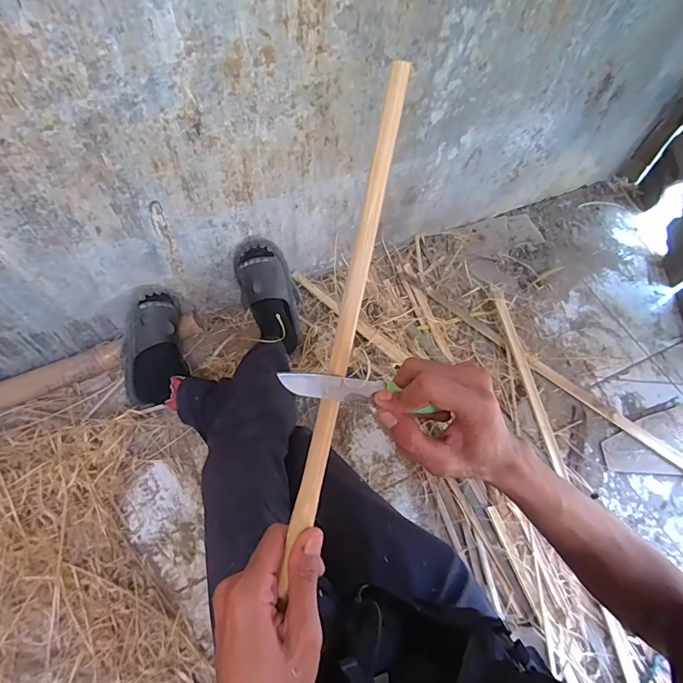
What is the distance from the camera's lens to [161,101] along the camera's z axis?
67.1cm

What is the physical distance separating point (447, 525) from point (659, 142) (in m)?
1.600

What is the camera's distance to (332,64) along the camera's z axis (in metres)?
0.743

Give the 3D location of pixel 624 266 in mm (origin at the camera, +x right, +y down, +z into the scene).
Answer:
(929, -246, 1391)

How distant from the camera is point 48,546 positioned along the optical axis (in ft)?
2.786

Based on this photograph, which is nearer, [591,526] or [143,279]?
[591,526]

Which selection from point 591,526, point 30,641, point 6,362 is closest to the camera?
point 591,526

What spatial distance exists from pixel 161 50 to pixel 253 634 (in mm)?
730

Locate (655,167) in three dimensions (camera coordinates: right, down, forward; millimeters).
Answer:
(1096, -609, 1478)

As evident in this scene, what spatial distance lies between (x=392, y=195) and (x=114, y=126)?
68.8 cm

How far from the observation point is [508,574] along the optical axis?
2.921 ft

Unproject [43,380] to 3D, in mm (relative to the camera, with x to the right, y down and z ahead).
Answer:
(-728, 95, 1035)

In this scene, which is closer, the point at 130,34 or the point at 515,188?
the point at 130,34

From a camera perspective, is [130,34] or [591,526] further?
[130,34]

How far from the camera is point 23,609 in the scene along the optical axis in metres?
0.800

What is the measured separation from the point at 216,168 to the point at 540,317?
966 mm

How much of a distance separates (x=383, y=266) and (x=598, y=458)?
76.2 centimetres

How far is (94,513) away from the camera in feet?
2.933

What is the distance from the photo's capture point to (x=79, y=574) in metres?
0.831

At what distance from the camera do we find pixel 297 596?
290mm

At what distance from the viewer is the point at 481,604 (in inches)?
22.16

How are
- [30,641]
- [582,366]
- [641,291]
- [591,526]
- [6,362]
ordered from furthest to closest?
[641,291] → [582,366] → [6,362] → [30,641] → [591,526]

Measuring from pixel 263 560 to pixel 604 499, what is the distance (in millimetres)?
1012
